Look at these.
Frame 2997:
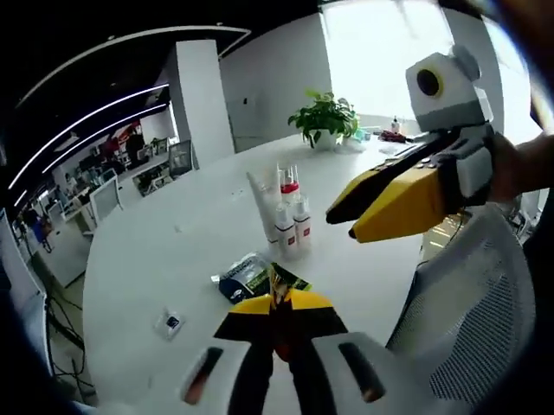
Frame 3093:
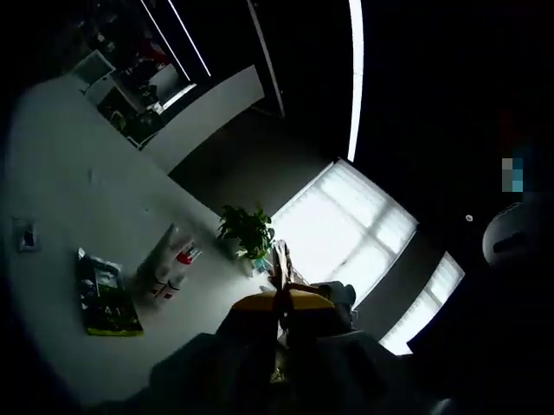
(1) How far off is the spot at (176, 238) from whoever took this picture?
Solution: around 11.2 in
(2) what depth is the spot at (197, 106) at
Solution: around 90.6 in
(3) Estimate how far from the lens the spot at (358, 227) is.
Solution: around 96.7 in
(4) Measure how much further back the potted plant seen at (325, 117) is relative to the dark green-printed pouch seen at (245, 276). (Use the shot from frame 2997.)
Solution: around 21.4 in
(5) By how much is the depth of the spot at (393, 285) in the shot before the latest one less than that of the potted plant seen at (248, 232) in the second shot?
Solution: 31.6 in
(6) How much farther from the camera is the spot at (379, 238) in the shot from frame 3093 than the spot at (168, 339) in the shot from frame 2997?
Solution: 82.9 in
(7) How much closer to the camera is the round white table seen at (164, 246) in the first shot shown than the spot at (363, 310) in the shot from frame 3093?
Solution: 59.4 in
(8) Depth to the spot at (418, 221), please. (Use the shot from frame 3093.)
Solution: around 85.6 in
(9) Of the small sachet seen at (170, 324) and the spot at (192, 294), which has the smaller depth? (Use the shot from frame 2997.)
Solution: the small sachet seen at (170, 324)
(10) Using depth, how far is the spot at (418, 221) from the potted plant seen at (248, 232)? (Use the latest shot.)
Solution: around 99.8 in
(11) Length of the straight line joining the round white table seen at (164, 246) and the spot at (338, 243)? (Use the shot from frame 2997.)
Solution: around 18.1 in
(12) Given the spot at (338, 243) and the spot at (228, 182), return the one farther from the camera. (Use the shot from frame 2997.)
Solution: the spot at (228, 182)
